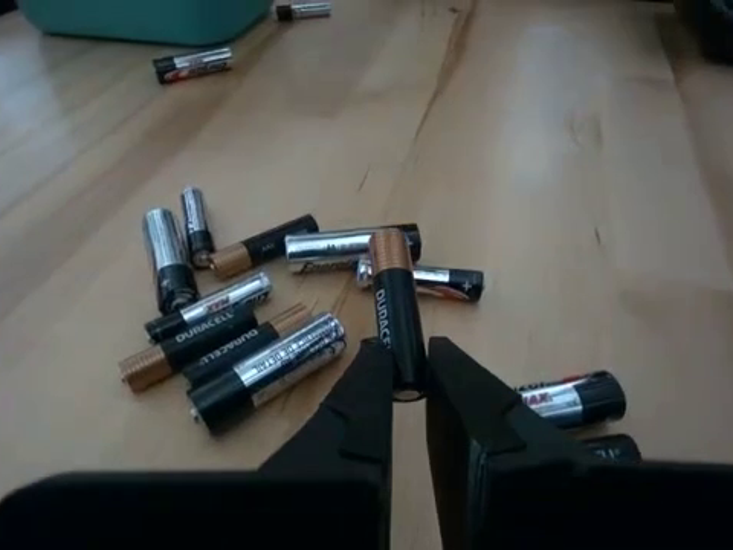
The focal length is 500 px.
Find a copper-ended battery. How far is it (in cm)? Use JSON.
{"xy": [396, 300], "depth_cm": 11.0}
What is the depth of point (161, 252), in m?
0.176
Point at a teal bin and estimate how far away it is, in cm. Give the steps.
Pixel: (71, 22)
Edge pixels: (31, 22), (255, 22)
Apparent span = 255 - 31 = 224 px
Real span ~ 17.1 cm
Distance from the camera = focal length * real span / apparent span = 500 * 17.1 / 224 = 38.2 cm
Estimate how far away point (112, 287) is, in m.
0.181
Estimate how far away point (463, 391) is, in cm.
7.8
